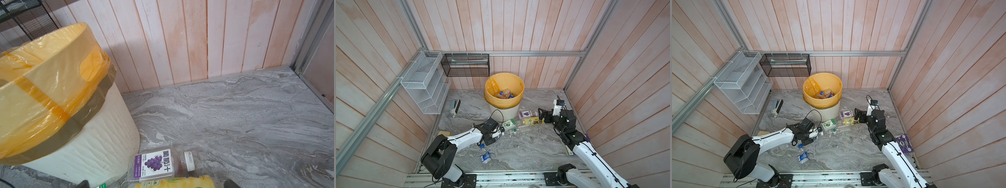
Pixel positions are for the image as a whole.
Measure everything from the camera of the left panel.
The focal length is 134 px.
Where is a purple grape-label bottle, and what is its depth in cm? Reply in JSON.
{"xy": [154, 162], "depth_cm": 31.8}
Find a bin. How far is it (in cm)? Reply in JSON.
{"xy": [101, 142], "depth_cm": 26.5}
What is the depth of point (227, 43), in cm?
45.1
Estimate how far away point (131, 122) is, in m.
0.37
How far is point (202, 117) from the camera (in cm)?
40.9
